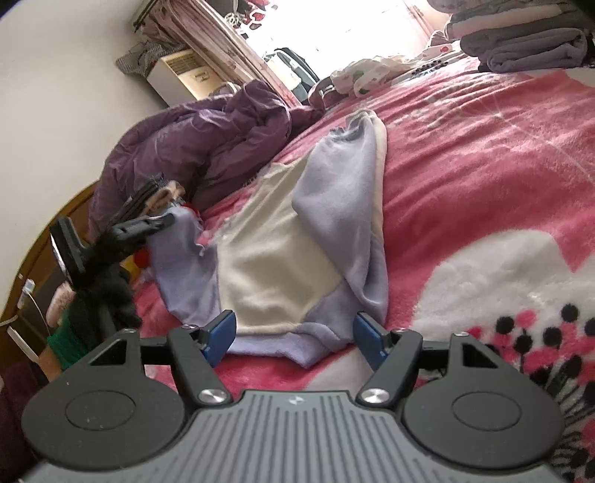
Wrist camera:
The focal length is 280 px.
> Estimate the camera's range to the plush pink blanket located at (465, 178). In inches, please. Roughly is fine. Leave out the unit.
7
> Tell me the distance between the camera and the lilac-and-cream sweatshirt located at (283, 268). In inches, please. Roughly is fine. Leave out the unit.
11
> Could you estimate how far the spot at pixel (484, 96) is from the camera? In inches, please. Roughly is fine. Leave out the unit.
9
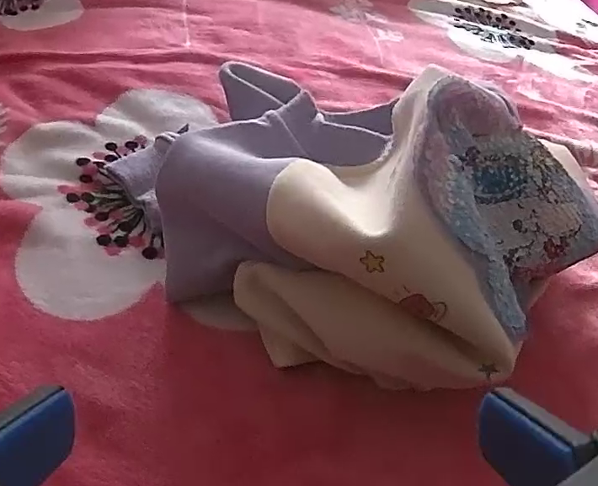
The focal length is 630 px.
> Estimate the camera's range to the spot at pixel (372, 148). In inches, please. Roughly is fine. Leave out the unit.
14
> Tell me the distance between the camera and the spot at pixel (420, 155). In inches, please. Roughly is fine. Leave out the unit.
11
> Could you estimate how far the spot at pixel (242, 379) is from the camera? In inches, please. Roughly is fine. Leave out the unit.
13
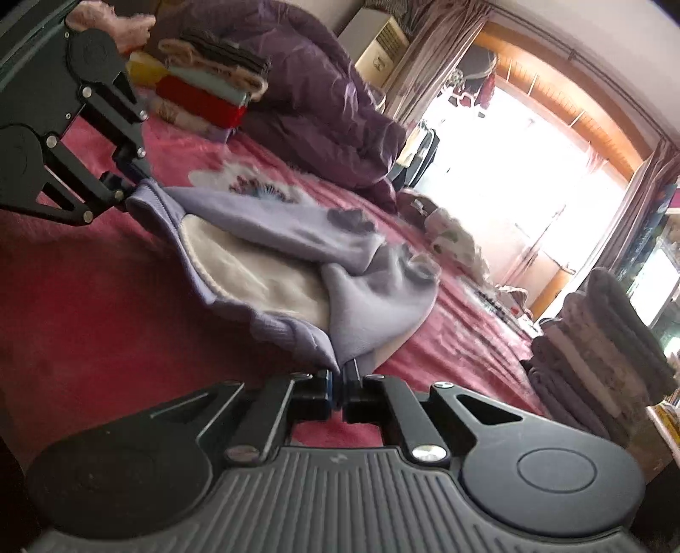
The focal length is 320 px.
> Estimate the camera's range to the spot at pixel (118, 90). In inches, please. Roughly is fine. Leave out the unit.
5
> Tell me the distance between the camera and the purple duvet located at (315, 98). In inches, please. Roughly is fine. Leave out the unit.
30
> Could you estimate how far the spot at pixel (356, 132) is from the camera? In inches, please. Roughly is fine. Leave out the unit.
33
